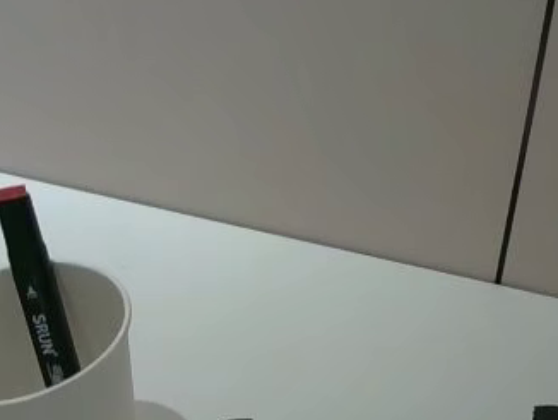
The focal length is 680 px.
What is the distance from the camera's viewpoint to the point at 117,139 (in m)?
0.566

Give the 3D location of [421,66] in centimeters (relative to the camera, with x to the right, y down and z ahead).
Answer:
(9.0, -9.1, 42.0)

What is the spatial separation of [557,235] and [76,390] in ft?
1.052

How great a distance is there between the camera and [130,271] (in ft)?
1.710

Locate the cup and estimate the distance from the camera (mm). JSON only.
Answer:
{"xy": [24, 415], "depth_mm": 270}

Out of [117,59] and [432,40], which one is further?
[117,59]

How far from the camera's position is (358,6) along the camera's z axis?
1.371 feet

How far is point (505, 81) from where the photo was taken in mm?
402

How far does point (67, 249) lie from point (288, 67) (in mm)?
226

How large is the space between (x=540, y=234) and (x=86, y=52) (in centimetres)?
35.7

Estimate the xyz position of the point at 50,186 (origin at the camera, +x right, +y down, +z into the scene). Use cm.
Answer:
(-19.6, -2.0, 62.4)

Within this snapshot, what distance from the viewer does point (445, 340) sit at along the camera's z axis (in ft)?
1.451

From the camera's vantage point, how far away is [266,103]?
0.487 meters

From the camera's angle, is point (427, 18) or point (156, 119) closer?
point (427, 18)

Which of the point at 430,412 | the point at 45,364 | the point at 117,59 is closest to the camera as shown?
the point at 45,364

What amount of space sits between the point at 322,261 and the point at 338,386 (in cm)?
12.6

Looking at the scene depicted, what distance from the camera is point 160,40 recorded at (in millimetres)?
496

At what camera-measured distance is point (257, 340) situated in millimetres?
453
